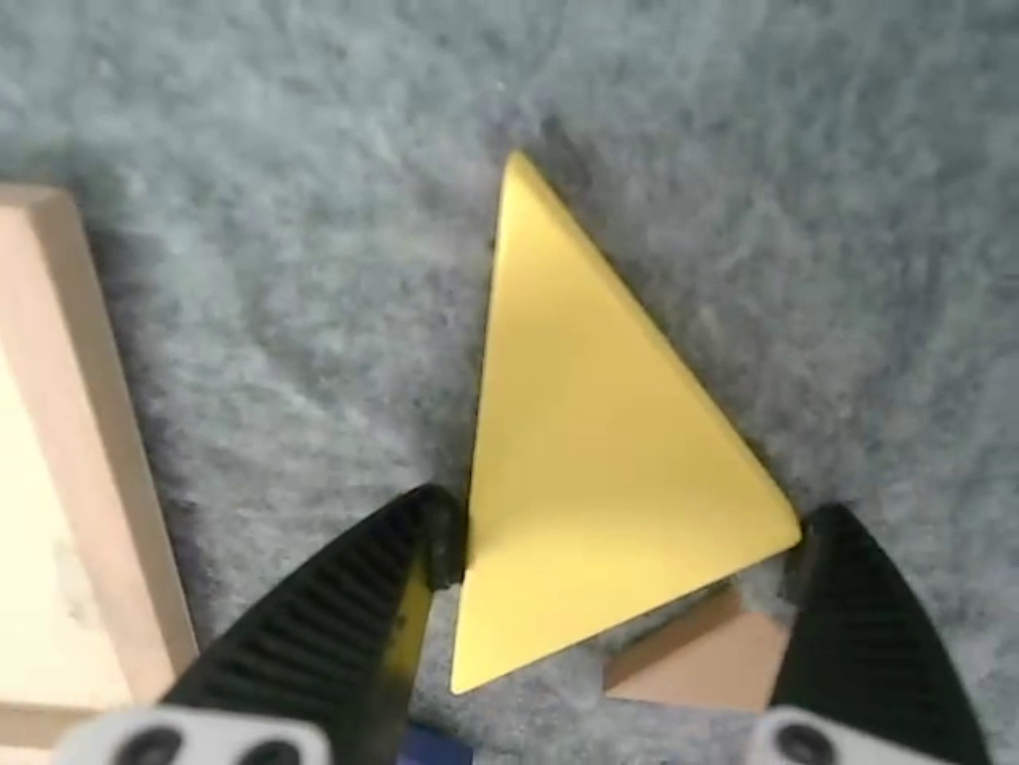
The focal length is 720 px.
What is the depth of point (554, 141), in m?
0.09
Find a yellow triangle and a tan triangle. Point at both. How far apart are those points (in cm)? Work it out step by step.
Yellow triangle: at (621, 498), depth ≈ 10.7 cm
Tan triangle: at (717, 657), depth ≈ 12.5 cm
Gap in the image plane ≈ 3.6 cm
Depth gap = 12.5 - 10.7 = 1.8 cm
Straight-line distance = √(gap in the image plane² + depth gap²) = √(3.6² + 1.8²) = 4.0 cm
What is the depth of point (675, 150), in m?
0.09
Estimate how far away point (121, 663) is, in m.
0.13
